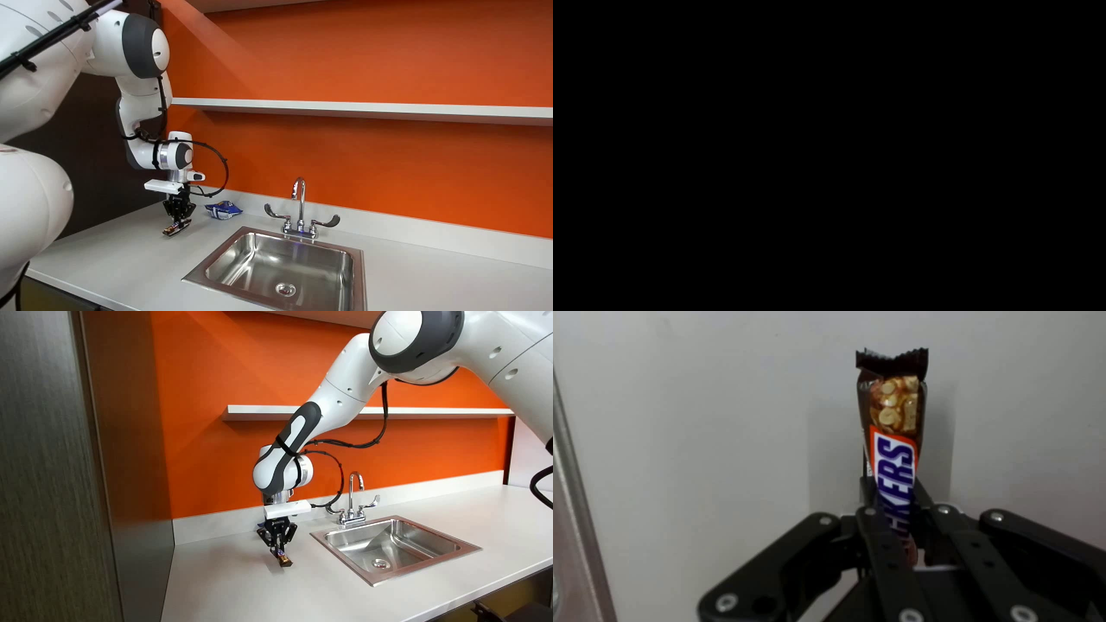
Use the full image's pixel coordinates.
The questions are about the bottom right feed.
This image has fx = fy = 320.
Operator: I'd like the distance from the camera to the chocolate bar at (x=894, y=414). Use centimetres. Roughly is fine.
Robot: 13
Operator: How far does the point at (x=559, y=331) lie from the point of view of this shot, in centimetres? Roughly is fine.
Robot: 17
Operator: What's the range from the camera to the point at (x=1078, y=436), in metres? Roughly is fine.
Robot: 0.19
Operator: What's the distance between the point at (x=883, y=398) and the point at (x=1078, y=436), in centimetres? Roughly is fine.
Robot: 14
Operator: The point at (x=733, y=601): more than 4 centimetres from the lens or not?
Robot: yes
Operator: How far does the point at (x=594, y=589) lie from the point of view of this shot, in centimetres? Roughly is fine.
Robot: 22
